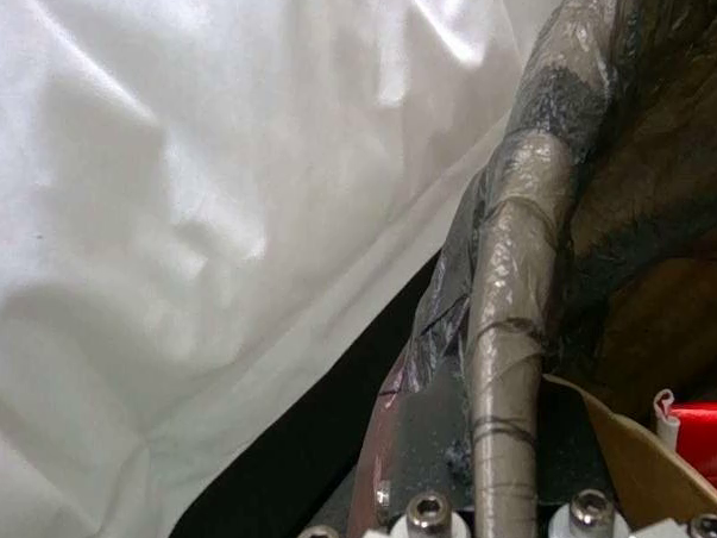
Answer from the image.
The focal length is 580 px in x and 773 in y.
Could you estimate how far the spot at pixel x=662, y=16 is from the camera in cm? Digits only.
14.2
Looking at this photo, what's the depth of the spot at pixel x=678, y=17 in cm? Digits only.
14.7
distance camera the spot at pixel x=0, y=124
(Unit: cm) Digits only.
21.3
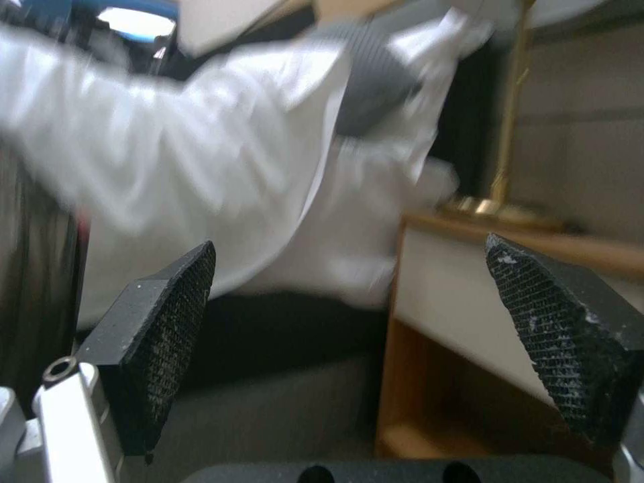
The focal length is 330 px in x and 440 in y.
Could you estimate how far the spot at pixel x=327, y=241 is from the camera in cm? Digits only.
60.2
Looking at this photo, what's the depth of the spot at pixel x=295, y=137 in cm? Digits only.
41.8
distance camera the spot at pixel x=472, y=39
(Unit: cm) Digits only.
77.5
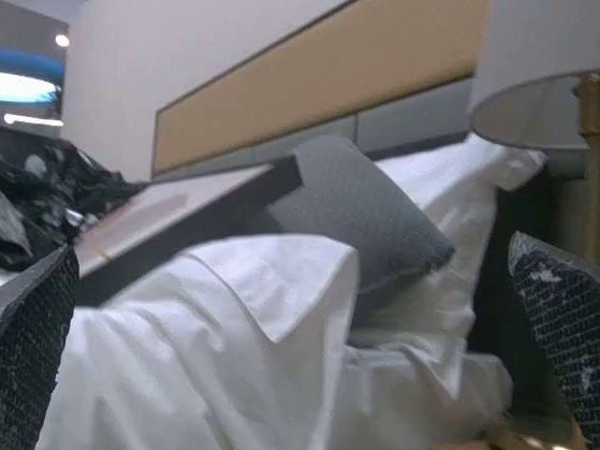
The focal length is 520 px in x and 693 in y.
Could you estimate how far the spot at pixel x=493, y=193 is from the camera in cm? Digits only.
87.3
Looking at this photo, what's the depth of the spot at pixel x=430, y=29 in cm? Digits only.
116.7
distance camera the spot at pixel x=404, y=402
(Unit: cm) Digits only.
69.1
